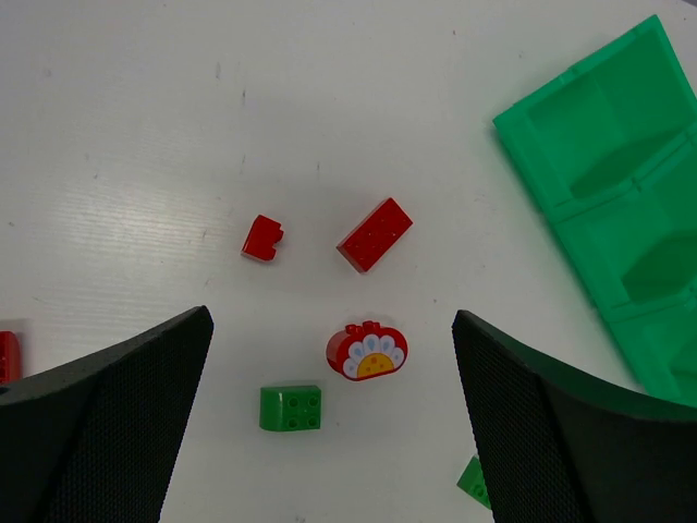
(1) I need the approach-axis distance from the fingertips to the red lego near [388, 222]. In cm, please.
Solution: Around 18.2 cm
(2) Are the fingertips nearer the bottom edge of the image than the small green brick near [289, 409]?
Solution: Nope
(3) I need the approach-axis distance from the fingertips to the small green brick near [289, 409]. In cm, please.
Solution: Around 4.4 cm
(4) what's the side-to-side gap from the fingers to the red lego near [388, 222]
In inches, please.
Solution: Right by 1.5 in
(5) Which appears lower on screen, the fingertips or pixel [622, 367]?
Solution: Pixel [622, 367]
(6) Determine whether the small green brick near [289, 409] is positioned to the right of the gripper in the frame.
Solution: Nope
